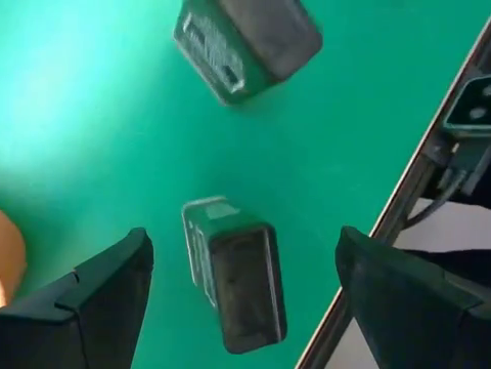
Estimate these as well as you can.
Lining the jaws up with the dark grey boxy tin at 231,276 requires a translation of 0 cm to the left and 3 cm down.
